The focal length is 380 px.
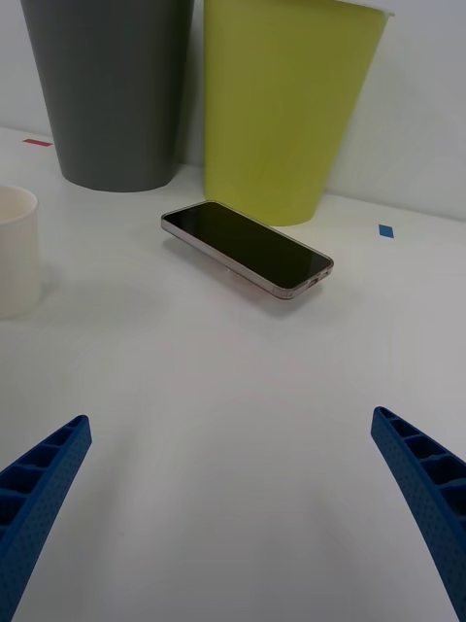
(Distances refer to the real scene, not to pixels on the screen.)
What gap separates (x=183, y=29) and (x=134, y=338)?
369 millimetres

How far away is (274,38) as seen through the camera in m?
0.350

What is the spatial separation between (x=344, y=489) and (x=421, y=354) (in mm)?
158

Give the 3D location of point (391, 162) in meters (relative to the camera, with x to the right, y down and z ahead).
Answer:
(0.238, -0.222, 0.563)

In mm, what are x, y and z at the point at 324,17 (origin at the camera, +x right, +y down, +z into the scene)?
(83, -264, 337)

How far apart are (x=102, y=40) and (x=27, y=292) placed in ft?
0.895

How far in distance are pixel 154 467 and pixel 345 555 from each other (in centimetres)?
10.9

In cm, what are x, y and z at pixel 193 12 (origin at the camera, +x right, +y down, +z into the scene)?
(-4.4, -34.9, 43.8)

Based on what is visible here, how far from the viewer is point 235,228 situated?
376 millimetres

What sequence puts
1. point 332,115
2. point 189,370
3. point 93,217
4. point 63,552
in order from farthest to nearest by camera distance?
point 93,217
point 332,115
point 189,370
point 63,552

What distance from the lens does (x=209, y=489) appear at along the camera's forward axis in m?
0.209

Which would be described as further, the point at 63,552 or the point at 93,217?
the point at 93,217

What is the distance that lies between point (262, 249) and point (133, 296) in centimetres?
12.4

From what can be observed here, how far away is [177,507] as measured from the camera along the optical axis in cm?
19.9

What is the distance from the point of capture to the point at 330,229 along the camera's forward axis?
1.644 feet

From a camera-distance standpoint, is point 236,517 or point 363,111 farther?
point 363,111

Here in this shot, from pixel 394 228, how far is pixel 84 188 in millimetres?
426

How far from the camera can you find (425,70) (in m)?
0.484

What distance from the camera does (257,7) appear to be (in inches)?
13.34

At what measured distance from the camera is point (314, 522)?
202 millimetres

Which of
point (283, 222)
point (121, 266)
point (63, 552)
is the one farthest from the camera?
point (283, 222)

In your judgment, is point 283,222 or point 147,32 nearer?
point 147,32

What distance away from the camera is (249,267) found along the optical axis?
1.058 feet
